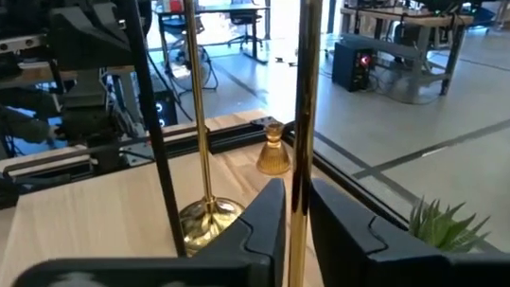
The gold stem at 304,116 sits 0.034 m from the gripper's fingertips.
